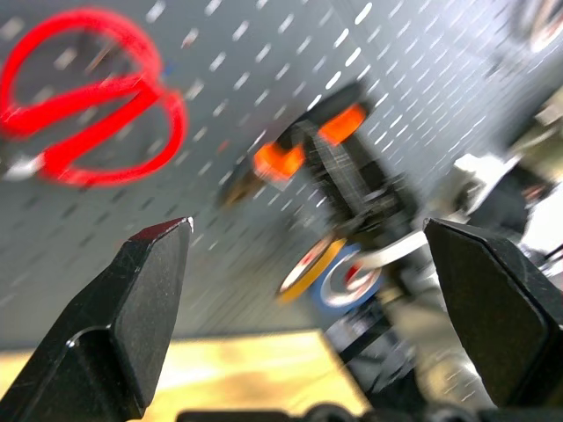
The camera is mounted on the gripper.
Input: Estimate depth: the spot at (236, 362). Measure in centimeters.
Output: 47.9 centimeters.
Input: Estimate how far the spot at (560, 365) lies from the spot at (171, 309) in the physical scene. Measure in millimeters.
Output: 85 millimeters.
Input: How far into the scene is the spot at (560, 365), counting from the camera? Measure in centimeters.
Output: 6.4 centimeters.
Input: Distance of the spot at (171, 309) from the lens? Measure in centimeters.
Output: 9.0 centimeters.
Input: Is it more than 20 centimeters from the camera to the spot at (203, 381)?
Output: Yes.
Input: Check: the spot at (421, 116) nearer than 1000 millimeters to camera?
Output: Yes.
